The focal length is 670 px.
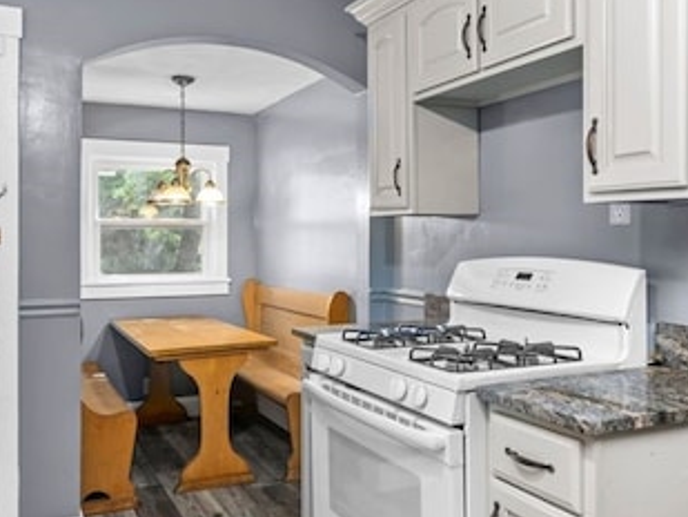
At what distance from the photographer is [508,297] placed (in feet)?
7.88

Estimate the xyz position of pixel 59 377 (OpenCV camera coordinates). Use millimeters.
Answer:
(-1171, 487, 2653)

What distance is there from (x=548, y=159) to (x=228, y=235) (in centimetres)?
339

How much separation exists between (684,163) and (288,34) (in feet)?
6.43

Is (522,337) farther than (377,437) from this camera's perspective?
Yes

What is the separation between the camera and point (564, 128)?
7.99 feet

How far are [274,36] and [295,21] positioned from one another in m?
0.13

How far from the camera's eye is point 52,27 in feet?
8.51

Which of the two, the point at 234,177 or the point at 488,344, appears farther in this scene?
the point at 234,177

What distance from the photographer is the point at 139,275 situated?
17.1 feet

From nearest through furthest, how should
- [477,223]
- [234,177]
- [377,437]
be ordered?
[377,437] < [477,223] < [234,177]

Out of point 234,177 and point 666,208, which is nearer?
point 666,208

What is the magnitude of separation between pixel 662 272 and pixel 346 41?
1858 mm

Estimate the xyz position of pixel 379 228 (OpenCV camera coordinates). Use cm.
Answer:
(16, -15, 339)

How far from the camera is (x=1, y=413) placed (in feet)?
8.26

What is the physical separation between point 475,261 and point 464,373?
0.92 meters

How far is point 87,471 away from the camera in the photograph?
3.09m

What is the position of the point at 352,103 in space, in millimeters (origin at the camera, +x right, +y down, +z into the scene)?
(37, -931, 4047)

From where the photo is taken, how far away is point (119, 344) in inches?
195

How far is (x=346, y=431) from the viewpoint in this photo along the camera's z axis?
7.04ft

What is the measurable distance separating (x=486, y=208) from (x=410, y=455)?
128 centimetres

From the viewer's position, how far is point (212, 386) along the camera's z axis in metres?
3.54

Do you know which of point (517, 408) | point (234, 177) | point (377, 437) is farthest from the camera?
point (234, 177)
